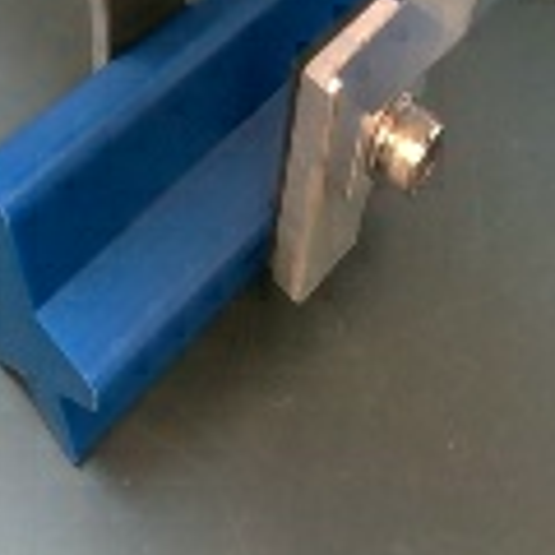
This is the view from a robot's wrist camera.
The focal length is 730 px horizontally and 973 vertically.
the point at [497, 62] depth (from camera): 206 millimeters
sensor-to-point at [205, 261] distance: 120 millimeters
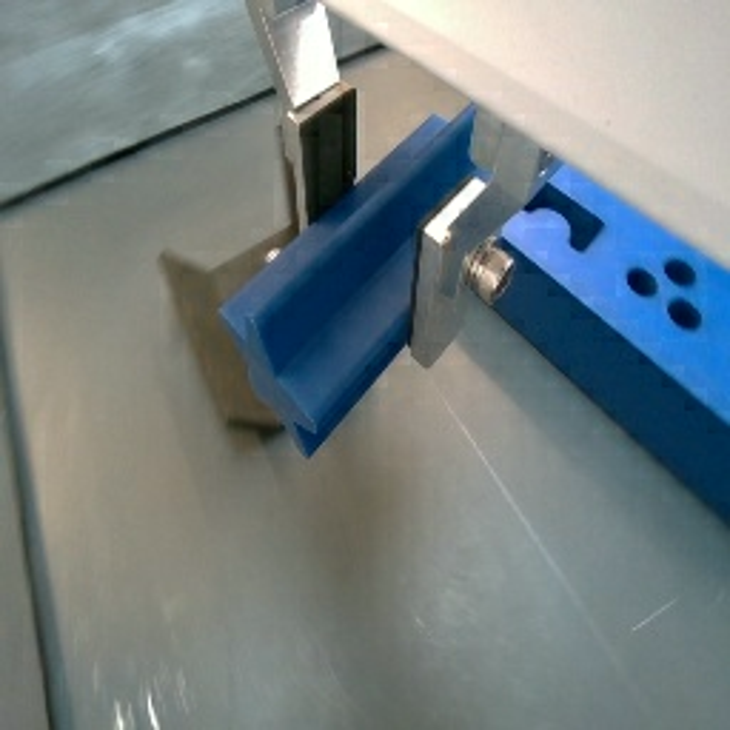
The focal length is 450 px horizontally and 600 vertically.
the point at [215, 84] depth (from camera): 429 millimeters
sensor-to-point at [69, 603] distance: 242 millimeters
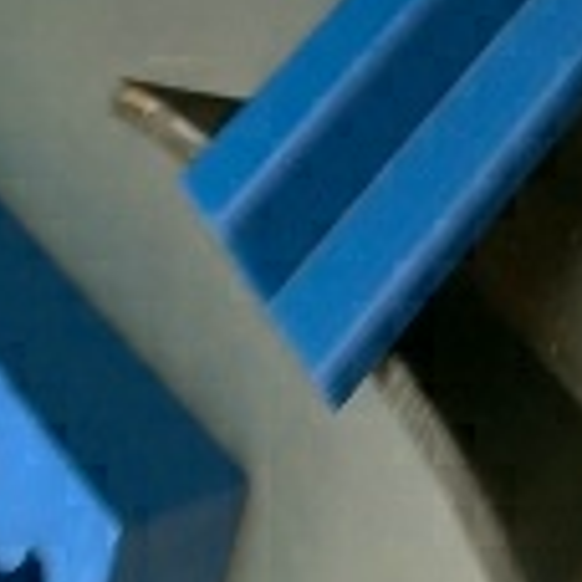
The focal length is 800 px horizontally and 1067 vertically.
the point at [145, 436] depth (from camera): 262 millimeters
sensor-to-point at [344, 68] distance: 132 millimeters
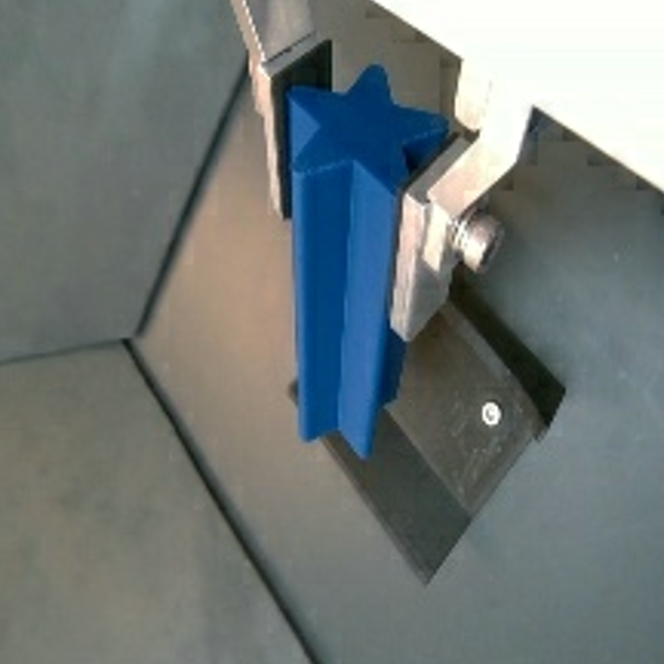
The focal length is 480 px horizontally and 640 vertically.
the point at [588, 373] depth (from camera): 250 millimeters
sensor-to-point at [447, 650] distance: 298 millimeters
